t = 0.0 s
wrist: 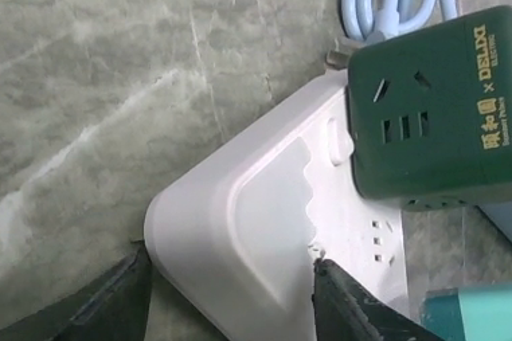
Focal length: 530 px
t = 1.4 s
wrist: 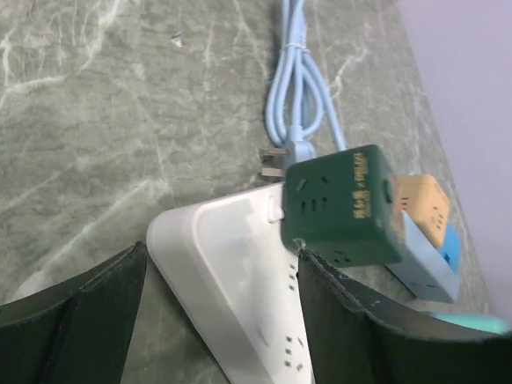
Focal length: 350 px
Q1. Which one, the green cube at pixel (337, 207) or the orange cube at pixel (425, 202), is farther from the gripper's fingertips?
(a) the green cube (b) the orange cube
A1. (b)

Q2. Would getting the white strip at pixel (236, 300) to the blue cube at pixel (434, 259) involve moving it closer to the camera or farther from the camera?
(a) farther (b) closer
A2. (a)

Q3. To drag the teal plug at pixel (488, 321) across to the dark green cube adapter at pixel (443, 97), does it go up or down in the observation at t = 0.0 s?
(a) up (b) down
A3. (a)

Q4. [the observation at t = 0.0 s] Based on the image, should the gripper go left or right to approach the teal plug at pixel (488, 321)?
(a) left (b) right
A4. (b)

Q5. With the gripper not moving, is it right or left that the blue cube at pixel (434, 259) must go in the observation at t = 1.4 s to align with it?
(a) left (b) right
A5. (a)

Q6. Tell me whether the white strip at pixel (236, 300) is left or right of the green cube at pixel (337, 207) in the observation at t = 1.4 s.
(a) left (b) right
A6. (a)

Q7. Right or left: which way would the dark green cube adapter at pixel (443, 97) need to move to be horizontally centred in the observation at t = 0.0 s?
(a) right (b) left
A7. (b)

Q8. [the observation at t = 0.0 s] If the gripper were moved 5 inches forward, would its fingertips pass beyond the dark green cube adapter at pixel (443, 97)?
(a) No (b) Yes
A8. (b)

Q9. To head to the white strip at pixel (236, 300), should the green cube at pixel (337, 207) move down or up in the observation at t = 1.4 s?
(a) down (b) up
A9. (a)

